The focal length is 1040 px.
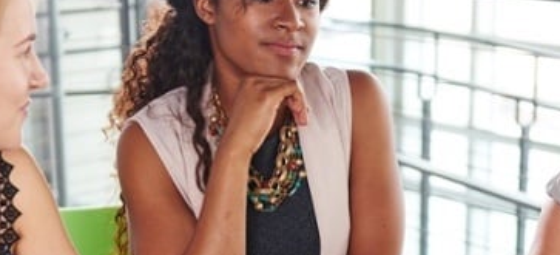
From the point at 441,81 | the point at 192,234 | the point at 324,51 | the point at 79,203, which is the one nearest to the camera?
the point at 192,234

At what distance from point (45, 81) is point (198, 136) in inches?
13.9

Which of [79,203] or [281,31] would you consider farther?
[79,203]

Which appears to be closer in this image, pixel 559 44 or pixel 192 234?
pixel 192 234

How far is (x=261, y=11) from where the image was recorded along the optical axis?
1.43m

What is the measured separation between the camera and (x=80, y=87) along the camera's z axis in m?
4.61

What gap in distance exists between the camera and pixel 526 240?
124 inches

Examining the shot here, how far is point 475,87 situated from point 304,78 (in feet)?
6.56

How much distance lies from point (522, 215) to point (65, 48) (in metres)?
2.33

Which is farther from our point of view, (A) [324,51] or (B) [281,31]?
(A) [324,51]

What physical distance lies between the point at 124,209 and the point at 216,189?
0.29 m

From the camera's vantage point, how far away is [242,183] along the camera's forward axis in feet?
4.37

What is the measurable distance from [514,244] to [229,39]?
2.10 metres

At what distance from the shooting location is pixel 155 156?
140 centimetres

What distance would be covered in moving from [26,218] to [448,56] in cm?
458

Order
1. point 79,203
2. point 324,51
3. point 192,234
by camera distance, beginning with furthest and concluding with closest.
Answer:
1. point 324,51
2. point 79,203
3. point 192,234

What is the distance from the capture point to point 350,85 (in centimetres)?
152

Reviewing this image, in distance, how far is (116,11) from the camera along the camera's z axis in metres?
4.73

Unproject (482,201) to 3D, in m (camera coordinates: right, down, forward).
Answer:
(0.79, 0.29, 4.00)

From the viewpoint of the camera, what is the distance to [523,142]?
320 centimetres

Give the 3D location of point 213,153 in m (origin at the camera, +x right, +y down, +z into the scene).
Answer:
(-0.09, 0.04, 1.43)

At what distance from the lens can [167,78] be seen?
1.55m

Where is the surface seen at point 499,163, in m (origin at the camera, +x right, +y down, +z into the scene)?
(1.01, 0.16, 4.73)
